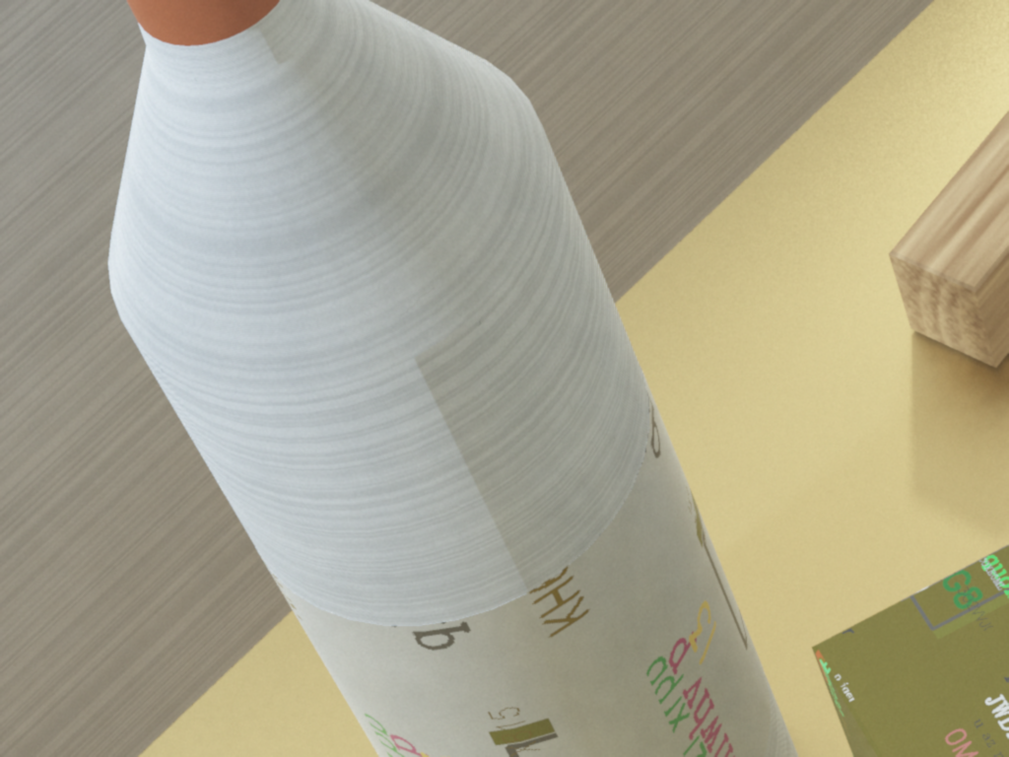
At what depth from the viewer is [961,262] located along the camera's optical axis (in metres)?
0.841

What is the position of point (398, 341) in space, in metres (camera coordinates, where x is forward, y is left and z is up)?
(0.603, 0.019, 0.007)

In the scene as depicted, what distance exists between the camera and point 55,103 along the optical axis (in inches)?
42.02

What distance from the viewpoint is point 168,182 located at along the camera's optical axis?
59.9cm

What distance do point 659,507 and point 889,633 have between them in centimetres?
6.5

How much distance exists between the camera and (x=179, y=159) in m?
0.595

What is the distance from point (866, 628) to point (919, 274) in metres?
0.221

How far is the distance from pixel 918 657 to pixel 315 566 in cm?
11.9

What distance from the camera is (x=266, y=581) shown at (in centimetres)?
125.1

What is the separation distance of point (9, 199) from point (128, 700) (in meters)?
0.236

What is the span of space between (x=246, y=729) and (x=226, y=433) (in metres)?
0.243

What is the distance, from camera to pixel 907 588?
826 mm

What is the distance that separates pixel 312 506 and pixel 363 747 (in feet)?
0.713

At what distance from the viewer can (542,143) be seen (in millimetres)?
626

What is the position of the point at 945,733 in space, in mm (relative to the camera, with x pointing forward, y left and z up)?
(624, -83, -66)

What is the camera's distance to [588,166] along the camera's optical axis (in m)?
1.266

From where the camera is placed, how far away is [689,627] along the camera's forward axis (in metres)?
0.709

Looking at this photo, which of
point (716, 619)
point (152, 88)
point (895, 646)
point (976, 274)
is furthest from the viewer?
point (976, 274)

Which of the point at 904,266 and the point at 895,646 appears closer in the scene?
the point at 895,646

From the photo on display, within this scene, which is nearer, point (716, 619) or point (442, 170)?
point (442, 170)

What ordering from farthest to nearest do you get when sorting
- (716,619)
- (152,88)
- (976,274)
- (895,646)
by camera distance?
(976,274) > (716,619) > (895,646) > (152,88)

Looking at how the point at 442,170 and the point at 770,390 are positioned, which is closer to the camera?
the point at 442,170

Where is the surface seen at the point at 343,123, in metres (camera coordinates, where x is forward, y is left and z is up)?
(0.590, 0.029, 0.045)
